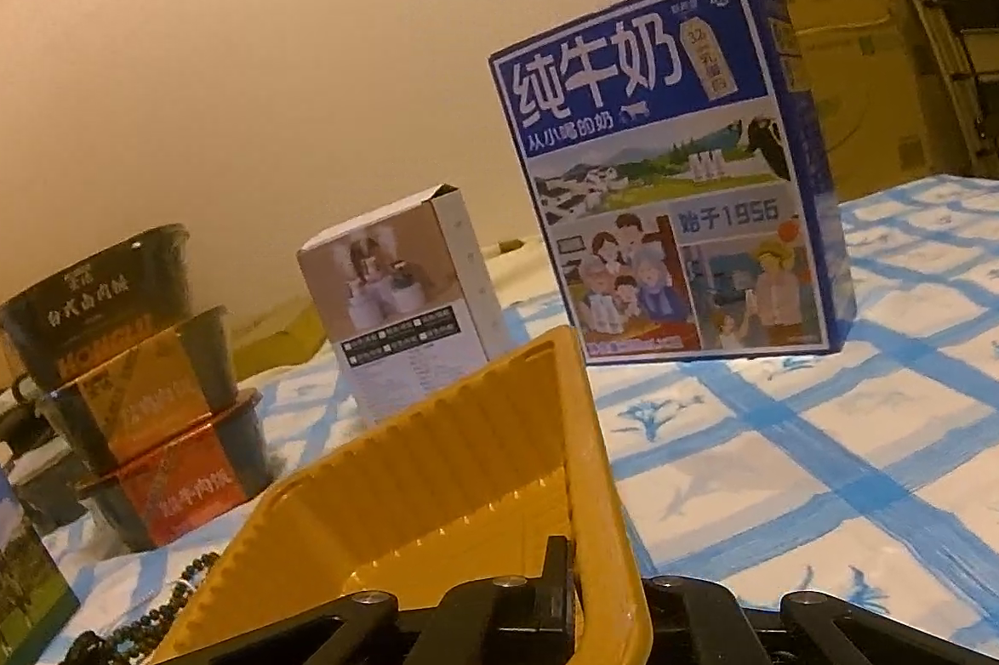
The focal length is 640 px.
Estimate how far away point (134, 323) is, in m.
0.44
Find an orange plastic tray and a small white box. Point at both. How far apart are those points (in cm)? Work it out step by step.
Orange plastic tray: at (456, 492), depth ≈ 32.5 cm
Small white box: at (399, 285), depth ≈ 51.4 cm
Offset in the image plane ≈ 17.0 cm
Depth offset = 51.4 - 32.5 = 18.9 cm
Distance = sqrt(offset in the image plane^2 + depth offset^2) = sqrt(17.0^2 + 18.9^2) = 25.4 cm
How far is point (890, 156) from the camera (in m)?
0.86
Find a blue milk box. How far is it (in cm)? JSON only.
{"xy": [664, 120], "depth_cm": 41.8}
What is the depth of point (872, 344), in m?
0.42
